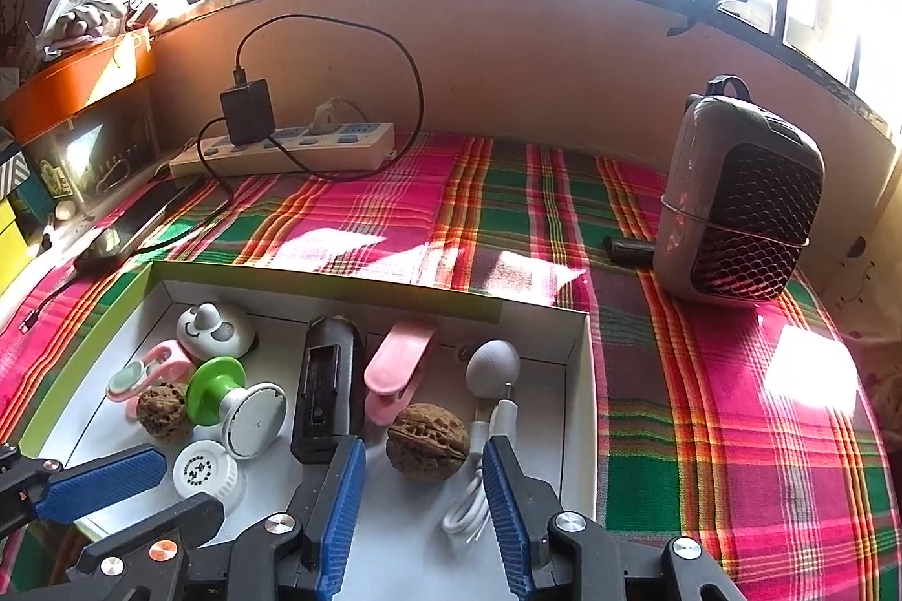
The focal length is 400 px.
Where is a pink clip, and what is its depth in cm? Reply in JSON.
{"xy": [396, 367], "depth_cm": 15.4}
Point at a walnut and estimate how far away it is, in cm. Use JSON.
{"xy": [428, 440], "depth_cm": 13.4}
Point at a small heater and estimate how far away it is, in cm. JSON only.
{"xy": [740, 198], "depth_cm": 15.0}
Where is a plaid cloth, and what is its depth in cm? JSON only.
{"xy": [719, 443], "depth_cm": 14.9}
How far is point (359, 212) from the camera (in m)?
0.283
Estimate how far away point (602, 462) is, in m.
0.150
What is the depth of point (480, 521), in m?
0.134
